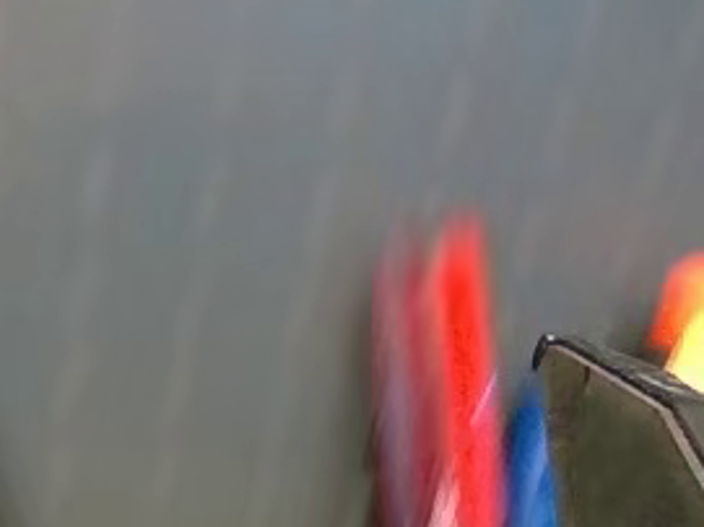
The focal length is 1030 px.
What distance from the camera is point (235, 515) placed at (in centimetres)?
23.6

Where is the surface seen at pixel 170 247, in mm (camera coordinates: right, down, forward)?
(-39, -3, 214)

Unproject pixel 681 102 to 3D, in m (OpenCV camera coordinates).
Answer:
(0.069, -0.034, 0.230)

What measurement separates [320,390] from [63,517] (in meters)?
0.066

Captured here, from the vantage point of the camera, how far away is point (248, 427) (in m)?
0.230

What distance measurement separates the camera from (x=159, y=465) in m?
0.229

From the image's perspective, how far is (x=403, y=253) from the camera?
22.6 centimetres

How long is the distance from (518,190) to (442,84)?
0.096 ft

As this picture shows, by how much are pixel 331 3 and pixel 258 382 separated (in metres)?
0.082

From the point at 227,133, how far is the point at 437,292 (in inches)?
2.30

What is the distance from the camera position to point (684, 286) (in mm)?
243

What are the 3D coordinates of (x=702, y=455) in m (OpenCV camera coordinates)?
(0.031, 0.018, 0.098)

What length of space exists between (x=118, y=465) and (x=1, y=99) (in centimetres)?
8.5

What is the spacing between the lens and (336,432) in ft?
0.771

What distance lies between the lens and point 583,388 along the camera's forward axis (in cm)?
11.7

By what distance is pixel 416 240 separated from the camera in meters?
0.226

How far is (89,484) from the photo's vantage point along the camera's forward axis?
0.743 ft
